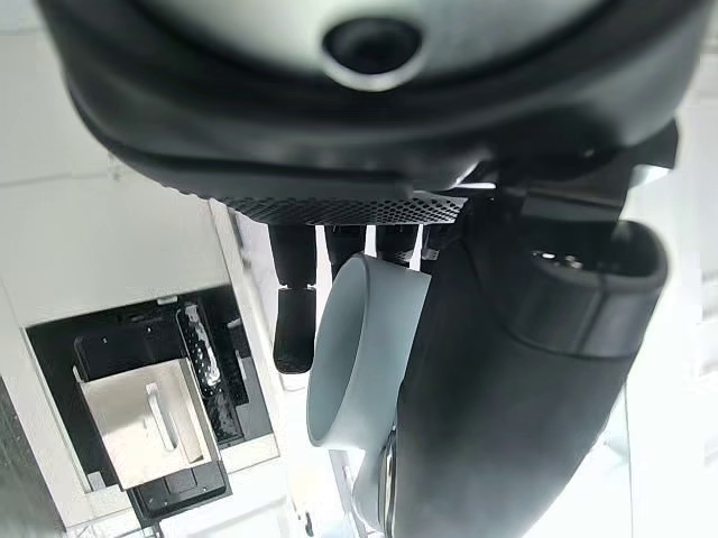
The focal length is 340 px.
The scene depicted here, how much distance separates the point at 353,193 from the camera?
2.53 inches

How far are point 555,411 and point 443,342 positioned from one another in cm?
2.4

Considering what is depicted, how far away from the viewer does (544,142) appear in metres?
0.051

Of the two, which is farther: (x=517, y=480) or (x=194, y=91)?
(x=517, y=480)

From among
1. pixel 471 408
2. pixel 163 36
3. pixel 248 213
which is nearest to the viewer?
pixel 163 36

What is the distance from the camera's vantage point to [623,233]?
0.179 ft

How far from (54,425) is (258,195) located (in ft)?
4.627

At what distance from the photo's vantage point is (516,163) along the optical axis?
0.054 meters

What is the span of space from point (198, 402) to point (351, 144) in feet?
3.238

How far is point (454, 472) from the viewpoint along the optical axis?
7.4 centimetres

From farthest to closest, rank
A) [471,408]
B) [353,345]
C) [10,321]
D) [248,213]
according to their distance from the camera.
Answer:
1. [10,321]
2. [353,345]
3. [248,213]
4. [471,408]

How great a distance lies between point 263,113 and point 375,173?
0.019 metres

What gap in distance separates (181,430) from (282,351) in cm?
91.9

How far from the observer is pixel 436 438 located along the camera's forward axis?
0.075 metres

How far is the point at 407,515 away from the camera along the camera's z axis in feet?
0.292

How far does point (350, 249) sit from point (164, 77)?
11.1 centimetres

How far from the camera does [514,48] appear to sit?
42mm

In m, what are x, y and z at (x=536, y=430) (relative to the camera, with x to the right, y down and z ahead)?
(0.031, 0.029, 0.065)

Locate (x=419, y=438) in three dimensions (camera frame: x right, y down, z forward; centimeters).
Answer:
(1.0, 3.7, 8.0)

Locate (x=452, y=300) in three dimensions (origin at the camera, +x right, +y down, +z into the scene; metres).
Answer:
(0.015, 0.004, 0.067)

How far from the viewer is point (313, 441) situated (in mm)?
137

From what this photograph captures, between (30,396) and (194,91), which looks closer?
(194,91)
